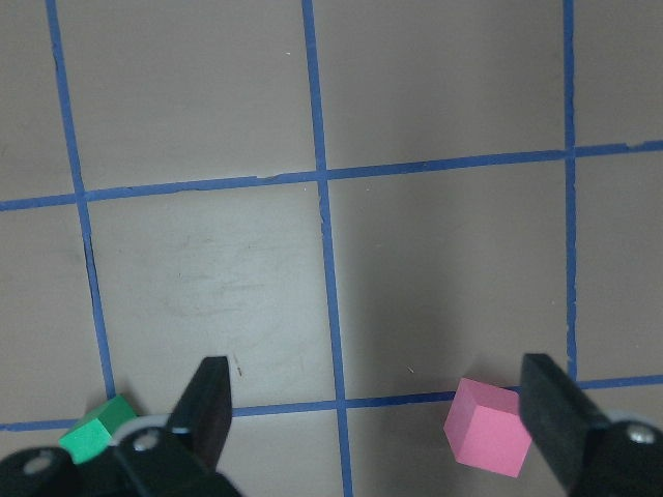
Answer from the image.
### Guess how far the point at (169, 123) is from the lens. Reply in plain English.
The camera is 462 mm from the point at (169, 123).

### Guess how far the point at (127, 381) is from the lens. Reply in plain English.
The camera is 502 mm from the point at (127, 381).

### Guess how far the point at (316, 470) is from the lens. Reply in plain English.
The camera is 515 mm from the point at (316, 470).

